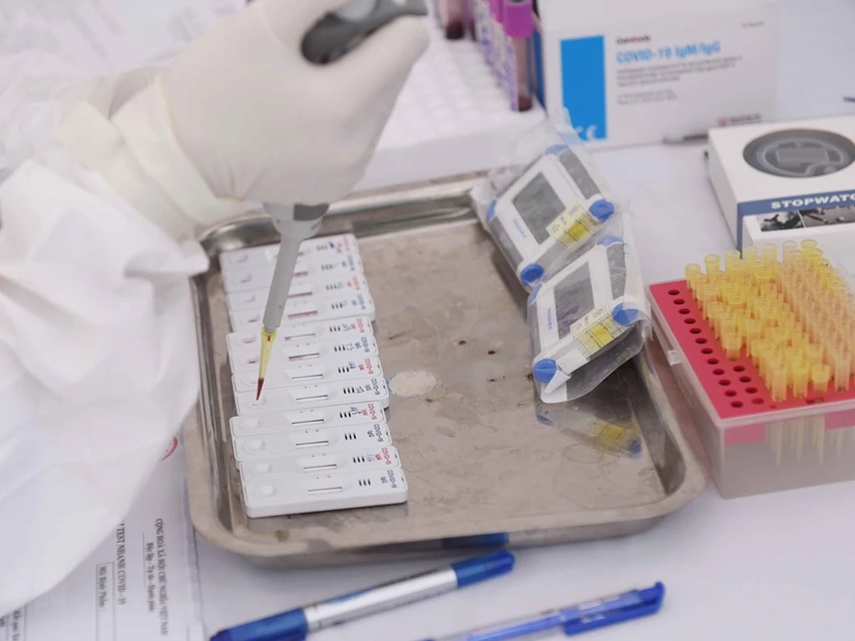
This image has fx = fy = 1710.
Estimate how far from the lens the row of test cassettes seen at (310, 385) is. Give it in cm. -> About 77.3cm
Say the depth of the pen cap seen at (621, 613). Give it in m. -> About 0.683m
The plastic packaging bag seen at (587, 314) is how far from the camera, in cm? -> About 76.2cm
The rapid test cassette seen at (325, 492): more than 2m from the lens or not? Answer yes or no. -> No
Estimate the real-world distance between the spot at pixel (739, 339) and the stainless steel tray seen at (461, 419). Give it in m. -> About 0.126m
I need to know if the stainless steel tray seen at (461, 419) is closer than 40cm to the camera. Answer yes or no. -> No
